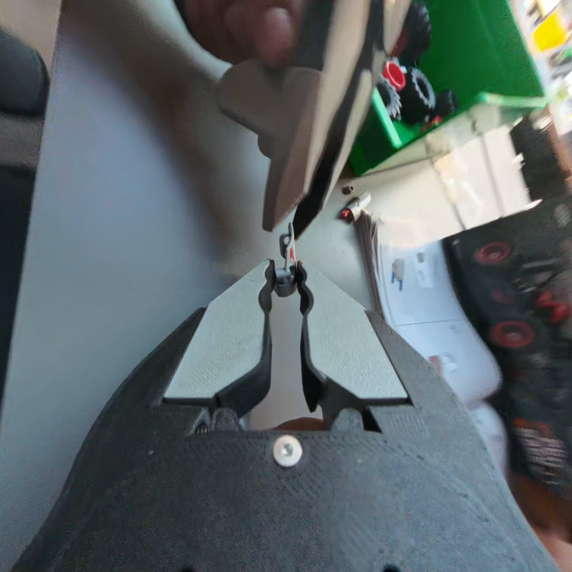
What's the z-distance of point [521, 335] from the camera in cm? Tell me briefly.
23.7 cm or so.

distance from point [175, 184] to point [32, 365] in cm? Tell me briefly.
Estimated: 11.1 cm.

What's the 3D distance point [525, 138] to point [347, 349] in cm? Tell me briefly.
About 208.7 cm apart.

Find the distance between point [521, 335] and point [95, 41]. Use cm. Tell me briefly.
The distance is about 40.2 cm.

